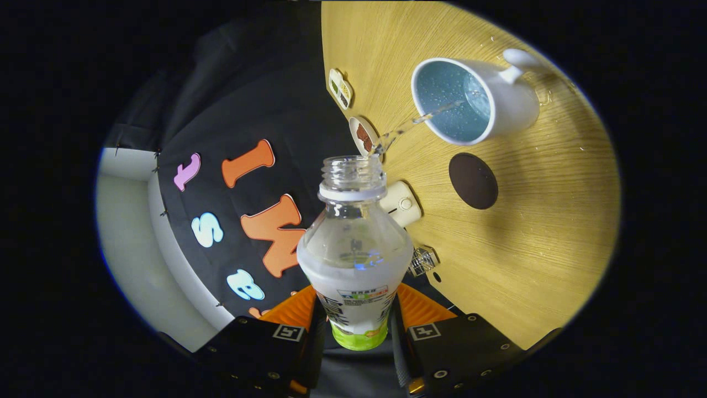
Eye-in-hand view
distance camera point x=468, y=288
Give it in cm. 35.7 cm
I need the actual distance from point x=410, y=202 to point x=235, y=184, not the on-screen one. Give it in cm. 74.2 cm
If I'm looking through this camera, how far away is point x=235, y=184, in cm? 68.5 cm
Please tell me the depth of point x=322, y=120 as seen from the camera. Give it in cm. 68.7 cm
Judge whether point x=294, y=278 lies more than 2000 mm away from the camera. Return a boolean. False
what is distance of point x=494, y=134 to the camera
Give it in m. 0.101 m
